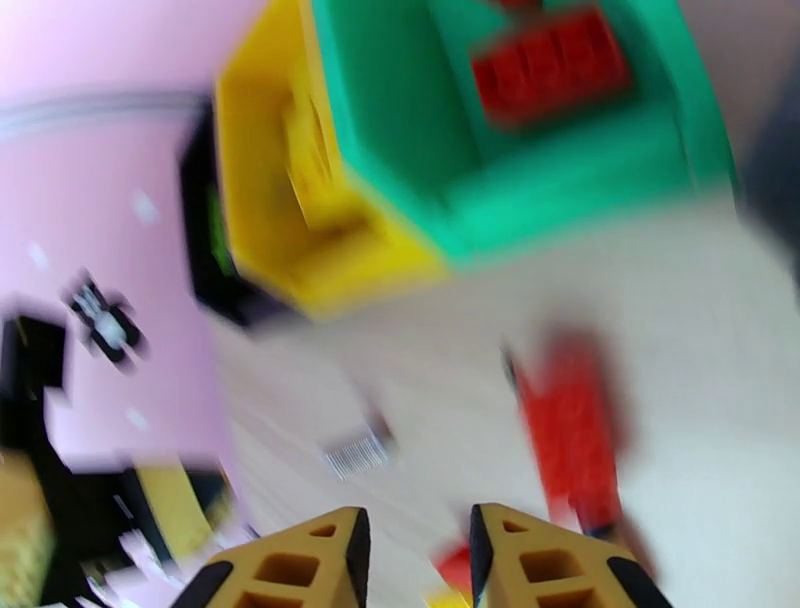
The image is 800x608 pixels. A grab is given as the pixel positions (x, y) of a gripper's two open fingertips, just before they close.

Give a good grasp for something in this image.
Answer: [[354, 437], [382, 457]]

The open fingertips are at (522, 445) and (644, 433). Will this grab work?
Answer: Yes

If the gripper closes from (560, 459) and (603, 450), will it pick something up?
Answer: No

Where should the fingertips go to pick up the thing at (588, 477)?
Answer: [[531, 467], [639, 440]]

